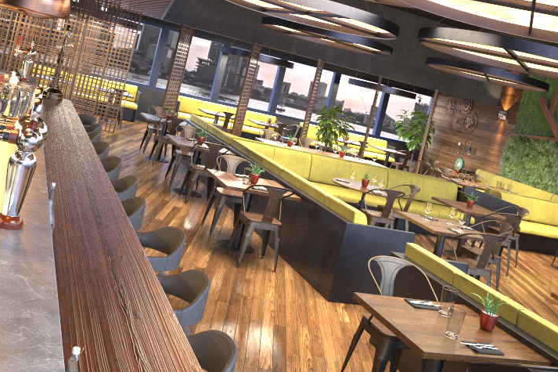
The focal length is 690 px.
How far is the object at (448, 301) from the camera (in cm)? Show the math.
Endpoints: (450, 286), (445, 316)
Real size ≈ 20.2 cm
Apparent size = √((450 − 445)² + (316 − 286)²) = 30 px
Distance = focal length × real size ÷ apparent size = 690 × 20.2 ÷ 30 = 464.6 cm
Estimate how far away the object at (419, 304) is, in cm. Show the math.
Endpoints: (404, 300), (438, 304)
Real size ≈ 23.0 cm
Apparent size = √((438 − 404)² + (304 − 300)²) = 34 px
Distance = focal length × real size ÷ apparent size = 690 × 23.0 ÷ 34 = 466.8 cm
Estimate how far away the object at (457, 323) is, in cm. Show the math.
Endpoints: (459, 306), (449, 337)
Real size ≈ 19.2 cm
Apparent size = √((459 − 449)² + (337 − 306)²) = 33 px
Distance = focal length × real size ÷ apparent size = 690 × 19.2 ÷ 33 = 401.5 cm
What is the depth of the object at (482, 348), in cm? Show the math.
Endpoints: (461, 341), (503, 354)
Real size ≈ 25.8 cm
Apparent size = √((503 − 461)² + (354 − 341)²) = 44 px
Distance = focal length × real size ÷ apparent size = 690 × 25.8 ÷ 44 = 404.6 cm
